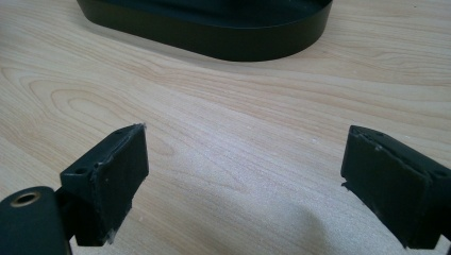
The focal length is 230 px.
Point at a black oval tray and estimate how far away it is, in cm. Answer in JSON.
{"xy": [234, 30], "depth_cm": 17.3}
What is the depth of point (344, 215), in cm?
11.3
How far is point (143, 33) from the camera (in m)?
0.22
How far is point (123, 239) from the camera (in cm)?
11.3
